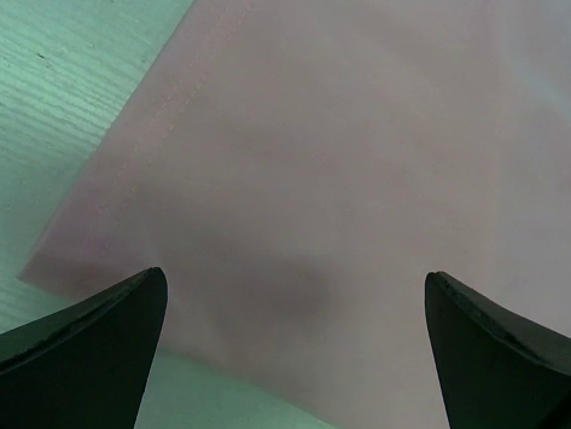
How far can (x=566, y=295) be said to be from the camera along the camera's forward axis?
0.268 metres

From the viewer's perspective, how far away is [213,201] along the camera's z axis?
0.181 metres

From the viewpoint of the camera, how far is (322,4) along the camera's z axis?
0.191 metres

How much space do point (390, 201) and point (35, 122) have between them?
14.1cm

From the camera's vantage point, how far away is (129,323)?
12.2 centimetres

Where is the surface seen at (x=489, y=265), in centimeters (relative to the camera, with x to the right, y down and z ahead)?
(10.6, 2.6, 24.1)

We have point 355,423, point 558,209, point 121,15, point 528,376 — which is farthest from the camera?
point 558,209

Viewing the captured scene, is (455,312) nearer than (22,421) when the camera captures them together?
No

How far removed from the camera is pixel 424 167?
0.716 feet

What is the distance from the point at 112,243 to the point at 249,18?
0.315 ft

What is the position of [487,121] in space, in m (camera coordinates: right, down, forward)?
(0.100, -0.046, 0.230)

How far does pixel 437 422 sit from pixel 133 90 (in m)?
0.212

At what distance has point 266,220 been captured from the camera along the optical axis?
19.0 cm

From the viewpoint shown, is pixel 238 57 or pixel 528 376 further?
pixel 238 57

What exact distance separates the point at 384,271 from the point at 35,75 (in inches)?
6.11

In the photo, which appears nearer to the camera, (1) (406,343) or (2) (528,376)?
(2) (528,376)

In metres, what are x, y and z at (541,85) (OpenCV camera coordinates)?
(0.135, -0.068, 0.242)

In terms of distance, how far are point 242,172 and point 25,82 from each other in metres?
0.076

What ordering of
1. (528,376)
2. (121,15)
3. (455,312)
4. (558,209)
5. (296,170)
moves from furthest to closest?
(558,209), (296,170), (121,15), (455,312), (528,376)

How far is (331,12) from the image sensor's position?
0.192 metres

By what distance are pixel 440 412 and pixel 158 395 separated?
14.5cm

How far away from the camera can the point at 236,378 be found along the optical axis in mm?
192

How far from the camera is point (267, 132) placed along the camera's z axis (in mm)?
187
